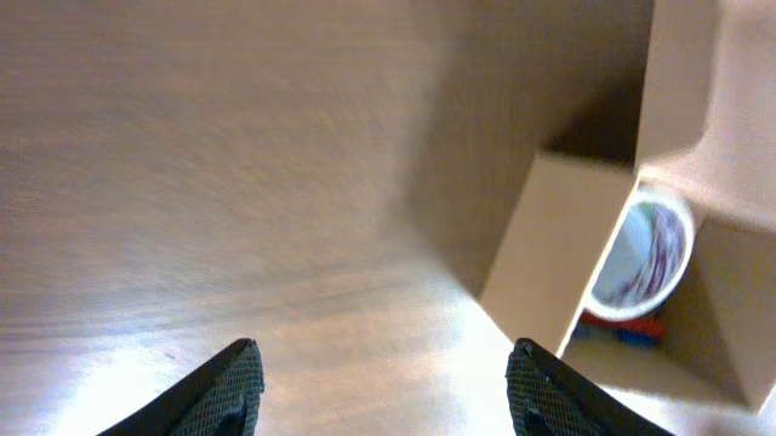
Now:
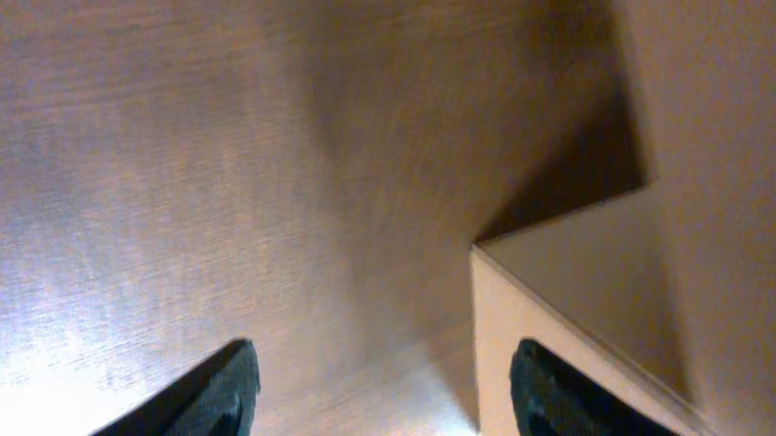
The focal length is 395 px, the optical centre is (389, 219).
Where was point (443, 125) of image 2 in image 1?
[562, 113]
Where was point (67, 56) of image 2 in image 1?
[430, 60]
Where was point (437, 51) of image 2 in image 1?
[564, 77]
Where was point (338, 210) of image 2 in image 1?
[508, 145]
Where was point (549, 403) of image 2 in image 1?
on the gripper
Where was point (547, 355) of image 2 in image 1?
on the gripper
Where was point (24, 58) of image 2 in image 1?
[418, 60]
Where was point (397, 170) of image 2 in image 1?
[537, 131]
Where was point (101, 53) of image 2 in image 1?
[441, 61]
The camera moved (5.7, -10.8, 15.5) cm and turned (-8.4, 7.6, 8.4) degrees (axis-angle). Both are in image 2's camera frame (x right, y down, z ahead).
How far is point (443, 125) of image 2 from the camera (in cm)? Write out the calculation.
In image 1: (562, 113)
Lens distortion: small
Corrected for the turn = (562, 113) rotated by (8.4, -7.6, -8.4) degrees = (489, 33)
Shift in y = 33 - 125 = -92 px
Pixels from centre = 33 - 219 = -186 px
Depth = (focal length · move down - pixels from centre · move ahead) / shift = (395 · (-10.8) - (-186) · 15.5) / (-92) = (-4266 - (-2883)) / (-92) = -1383 / (-92) = 15.0 cm
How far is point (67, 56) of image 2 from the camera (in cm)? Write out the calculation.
In image 1: (430, 60)
Lens distortion: small
Corrected for the turn = (430, 60) rotated by (8.4, -7.6, -8.4) degrees = (349, -12)
Shift in x = 349 - 67 = 282 px
Pixels from centre = 349 - 389 = -40 px
Depth = (focal length · move right - pixels from centre · move ahead) / shift = (395 · 5.7 - (-40) · 15.5) / 282 = (2251.5 - (-620)) / 282 = 2871.5 / 282 = 10.2 cm
